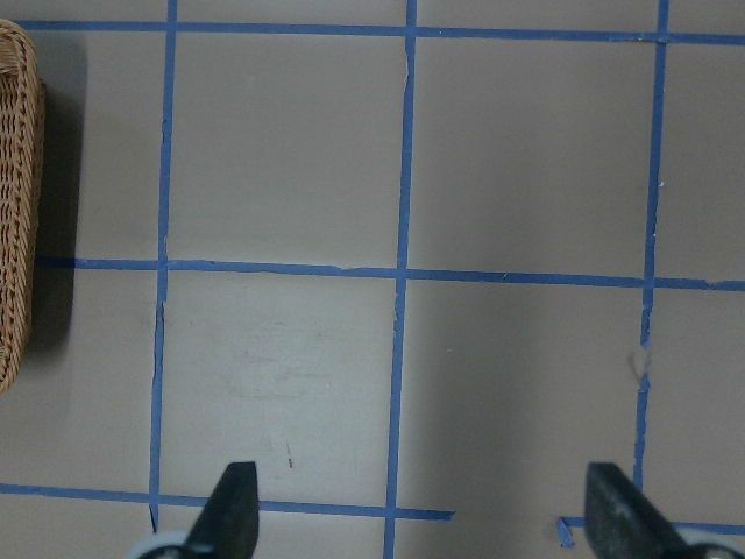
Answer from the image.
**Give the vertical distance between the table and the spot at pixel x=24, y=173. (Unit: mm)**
55 mm

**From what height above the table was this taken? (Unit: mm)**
526 mm

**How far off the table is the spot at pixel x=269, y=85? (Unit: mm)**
0 mm

